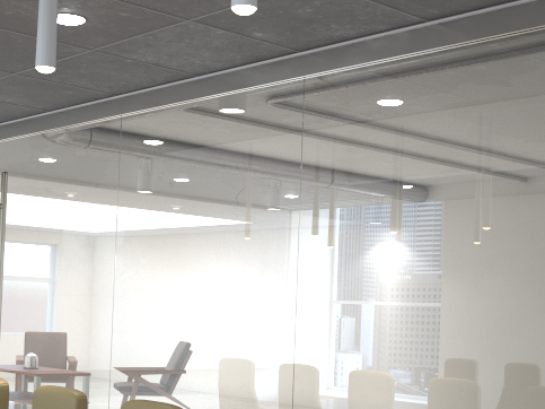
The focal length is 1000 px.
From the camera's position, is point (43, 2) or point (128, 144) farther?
point (128, 144)

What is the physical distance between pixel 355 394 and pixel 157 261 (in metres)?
2.14

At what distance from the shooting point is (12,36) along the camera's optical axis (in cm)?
628

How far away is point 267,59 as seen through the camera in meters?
6.70

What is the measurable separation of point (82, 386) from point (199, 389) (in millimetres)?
1464

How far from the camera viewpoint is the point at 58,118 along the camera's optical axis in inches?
337

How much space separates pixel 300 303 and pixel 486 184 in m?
1.49

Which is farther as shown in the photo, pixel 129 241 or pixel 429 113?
pixel 129 241

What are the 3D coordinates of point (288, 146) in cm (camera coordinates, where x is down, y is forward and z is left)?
(-37, 655, -10)

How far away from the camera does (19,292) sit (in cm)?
881

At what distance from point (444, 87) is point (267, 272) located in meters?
1.69

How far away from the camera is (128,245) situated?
303 inches

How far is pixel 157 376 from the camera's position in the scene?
7280 mm

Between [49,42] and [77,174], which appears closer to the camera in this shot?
[49,42]

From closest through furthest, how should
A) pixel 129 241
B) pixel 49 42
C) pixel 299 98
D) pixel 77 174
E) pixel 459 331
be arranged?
1. pixel 49 42
2. pixel 459 331
3. pixel 299 98
4. pixel 129 241
5. pixel 77 174

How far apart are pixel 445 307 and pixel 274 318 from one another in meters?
1.33

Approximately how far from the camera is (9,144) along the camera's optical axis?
9.18 meters

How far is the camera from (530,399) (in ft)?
16.8

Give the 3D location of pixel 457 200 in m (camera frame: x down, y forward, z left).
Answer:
(-0.02, 5.56, -1.00)

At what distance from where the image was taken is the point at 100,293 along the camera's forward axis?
7898 millimetres

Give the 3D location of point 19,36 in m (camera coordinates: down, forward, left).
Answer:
(-1.05, 6.28, 1.59)

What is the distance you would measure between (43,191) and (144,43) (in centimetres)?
275

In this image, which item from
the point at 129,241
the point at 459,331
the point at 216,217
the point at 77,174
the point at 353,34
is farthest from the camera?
the point at 77,174
